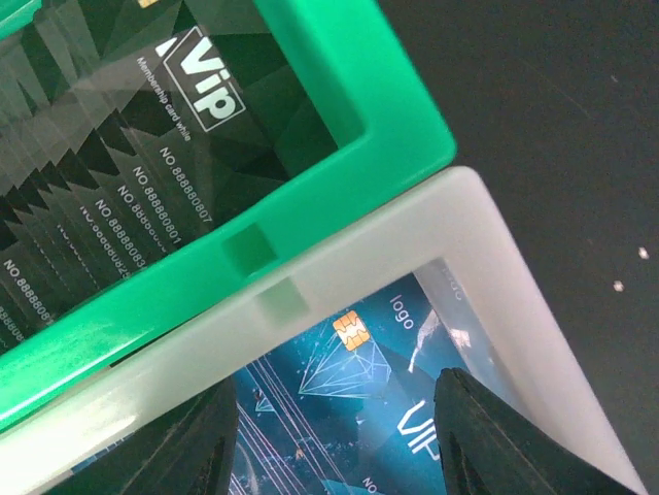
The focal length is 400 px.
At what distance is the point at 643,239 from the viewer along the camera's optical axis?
5.41 inches

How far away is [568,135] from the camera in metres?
0.134

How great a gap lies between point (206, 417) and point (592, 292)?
13.3 centimetres

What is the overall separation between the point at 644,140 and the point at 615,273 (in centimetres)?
4.6

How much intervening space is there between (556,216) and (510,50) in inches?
2.27

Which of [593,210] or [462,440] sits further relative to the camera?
[593,210]

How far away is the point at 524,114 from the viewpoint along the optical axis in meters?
0.134

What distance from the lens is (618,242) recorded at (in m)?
0.138

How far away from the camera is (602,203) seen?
0.447ft

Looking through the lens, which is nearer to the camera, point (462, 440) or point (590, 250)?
point (462, 440)

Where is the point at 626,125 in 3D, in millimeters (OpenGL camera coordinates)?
(101, 41, -134)

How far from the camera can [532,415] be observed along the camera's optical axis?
0.251ft

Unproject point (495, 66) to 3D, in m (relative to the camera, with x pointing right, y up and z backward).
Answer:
(0.057, 0.060, -0.132)

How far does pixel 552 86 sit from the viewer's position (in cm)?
13.3

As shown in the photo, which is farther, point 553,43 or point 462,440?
point 553,43

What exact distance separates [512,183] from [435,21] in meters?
0.059

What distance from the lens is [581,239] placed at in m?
0.138
